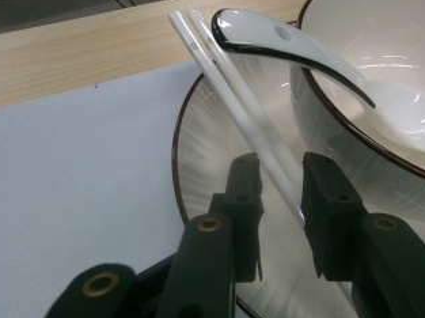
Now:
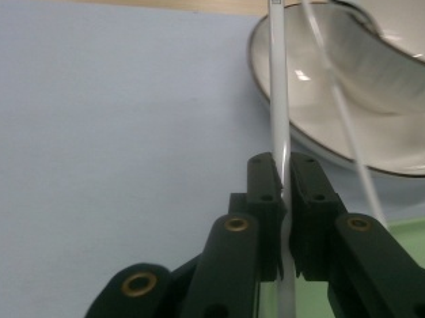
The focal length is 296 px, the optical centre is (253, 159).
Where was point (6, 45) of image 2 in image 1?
out of view
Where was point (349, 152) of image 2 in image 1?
hidden
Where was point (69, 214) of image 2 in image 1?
out of view
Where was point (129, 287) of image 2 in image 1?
on the gripper
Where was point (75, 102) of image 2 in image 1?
out of view
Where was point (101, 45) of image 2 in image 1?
out of view
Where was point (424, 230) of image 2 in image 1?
out of view
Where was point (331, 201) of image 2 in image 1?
on the gripper
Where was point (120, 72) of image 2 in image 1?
out of view
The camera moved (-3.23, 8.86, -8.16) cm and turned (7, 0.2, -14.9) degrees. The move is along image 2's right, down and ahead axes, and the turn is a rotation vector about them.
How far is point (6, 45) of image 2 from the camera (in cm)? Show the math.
Match in image 1: out of view, so can't triangulate
Depth by eye: about 19.9 cm
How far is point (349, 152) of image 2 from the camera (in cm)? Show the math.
Match in image 1: hidden, so can't triangulate
Depth by eye: about 20.5 cm
